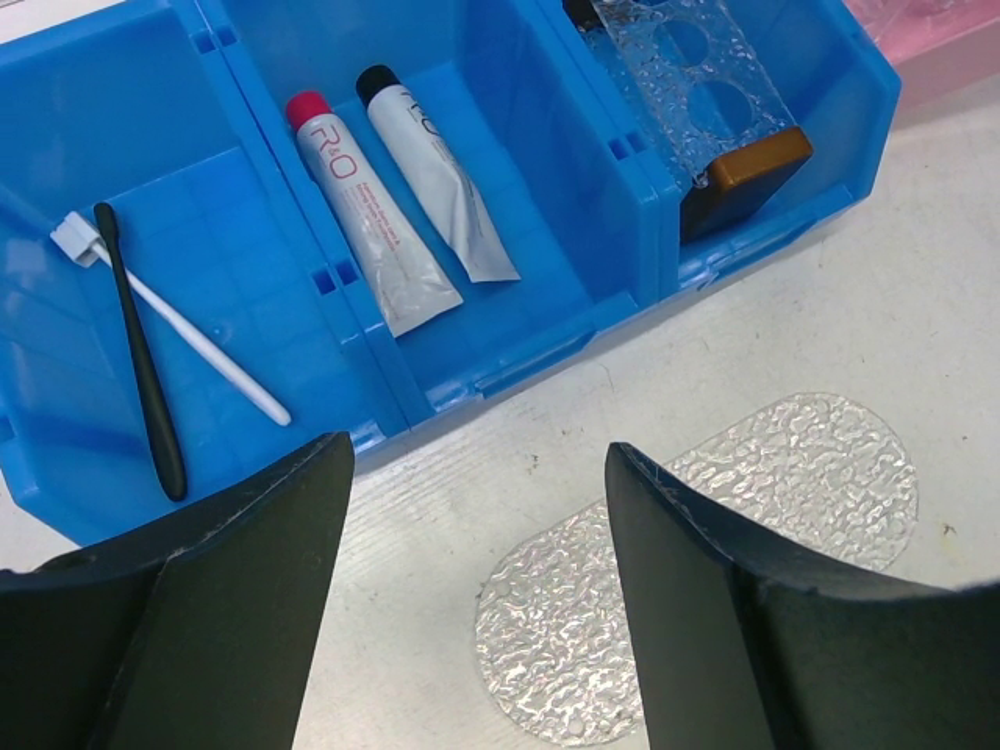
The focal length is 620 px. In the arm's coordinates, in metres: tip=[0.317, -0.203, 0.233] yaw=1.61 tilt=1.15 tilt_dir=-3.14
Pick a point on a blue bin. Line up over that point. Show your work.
Blue bin: pixel (178, 136)
Where the gripper would land: (459, 506)
Gap right in the picture ~ -0.170 m
Gap up in the picture ~ 0.206 m
Picture right, in the arm's axes = (cos(yaw), sin(yaw)) = (cos(1.61), sin(1.61)) = (-0.039, 0.999)
Picture up, in the arm's axes = (-sin(yaw), cos(yaw)) = (-0.999, -0.039)
Move = gap right * picture right + gap up * picture up = -0.170 * (-0.039, 0.999) + 0.206 * (-0.999, -0.039) = (-0.199, -0.178) m
Target = tip + move = (0.317, -0.203) + (-0.199, -0.178) = (0.118, -0.381) m
Length of the move = sqrt((-0.199)**2 + (-0.178)**2) = 0.267 m
Lined up to begin with (within 0.02 m)? 0.267 >= 0.02, so no
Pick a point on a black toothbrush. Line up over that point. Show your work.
Black toothbrush: pixel (164, 446)
Where the gripper would land: (459, 506)
Gap right in the picture ~ -0.163 m
Gap up in the picture ~ 0.028 m
Picture right, in the arm's axes = (cos(yaw), sin(yaw)) = (cos(1.61), sin(1.61)) = (-0.039, 0.999)
Picture up, in the arm's axes = (-sin(yaw), cos(yaw)) = (-0.999, -0.039)
Move = gap right * picture right + gap up * picture up = -0.163 * (-0.039, 0.999) + 0.028 * (-0.999, -0.039) = (-0.022, -0.164) m
Target = tip + move = (0.317, -0.203) + (-0.022, -0.164) = (0.295, -0.367) m
Length of the move = sqrt((-0.022)**2 + (-0.164)**2) = 0.165 m
Lined up to begin with (within 0.02 m)? 0.165 >= 0.02, so no
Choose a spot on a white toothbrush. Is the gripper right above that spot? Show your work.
White toothbrush: pixel (74, 235)
Where the gripper would land: (459, 506)
Gap right in the picture ~ -0.227 m
Gap up in the picture ~ 0.148 m
Picture right, in the arm's axes = (cos(yaw), sin(yaw)) = (cos(1.61), sin(1.61)) = (-0.039, 0.999)
Picture up, in the arm's axes = (-sin(yaw), cos(yaw)) = (-0.999, -0.039)
Move = gap right * picture right + gap up * picture up = -0.227 * (-0.039, 0.999) + 0.148 * (-0.999, -0.039) = (-0.139, -0.233) m
Target = tip + move = (0.317, -0.203) + (-0.139, -0.233) = (0.178, -0.436) m
Length of the move = sqrt((-0.139)**2 + (-0.233)**2) = 0.271 m
Lined up (within 0.02 m)? 0.271 >= 0.02, so no
